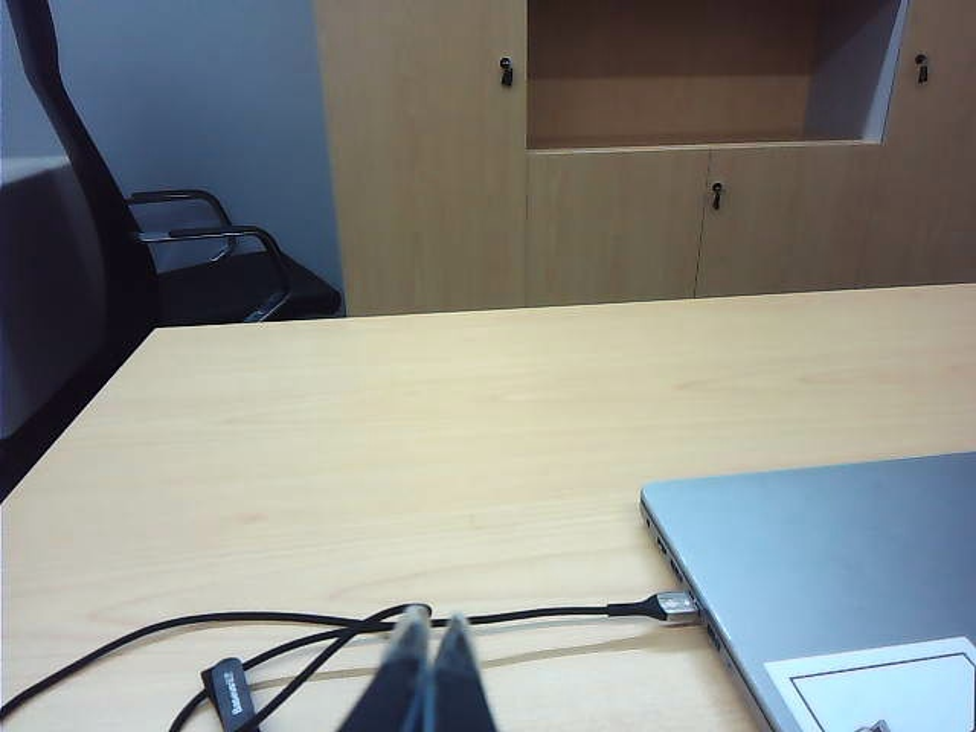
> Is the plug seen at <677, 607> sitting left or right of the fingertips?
The plug seen at <677, 607>? right.
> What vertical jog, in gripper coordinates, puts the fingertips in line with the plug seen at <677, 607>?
It's 0.171 m down.
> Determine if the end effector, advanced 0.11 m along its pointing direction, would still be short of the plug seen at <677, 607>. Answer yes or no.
yes
